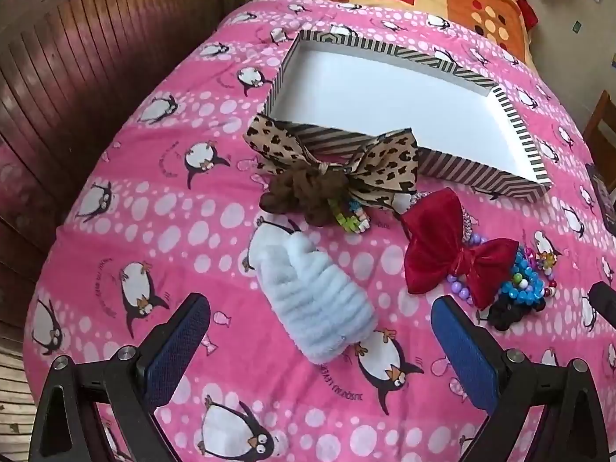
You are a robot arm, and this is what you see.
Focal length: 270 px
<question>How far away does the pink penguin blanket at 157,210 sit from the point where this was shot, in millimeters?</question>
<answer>The depth is 202 millimeters.</answer>
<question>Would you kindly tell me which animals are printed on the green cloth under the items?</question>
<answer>The cloth is pink, with penguins.</answer>
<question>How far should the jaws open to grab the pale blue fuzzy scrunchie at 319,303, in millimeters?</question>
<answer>Around 46 millimeters across.</answer>
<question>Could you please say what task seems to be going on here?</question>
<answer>Hair accessories appear to be about to be gathered up and put into the empty box.</answer>
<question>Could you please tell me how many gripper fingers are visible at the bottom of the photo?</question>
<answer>Two gripper fingers.</answer>
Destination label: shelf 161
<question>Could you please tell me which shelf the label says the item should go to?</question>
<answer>The label says it should go to shelf 161.</answer>
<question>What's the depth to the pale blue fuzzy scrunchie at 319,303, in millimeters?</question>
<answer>Roughly 148 millimeters from the viewpoint.</answer>
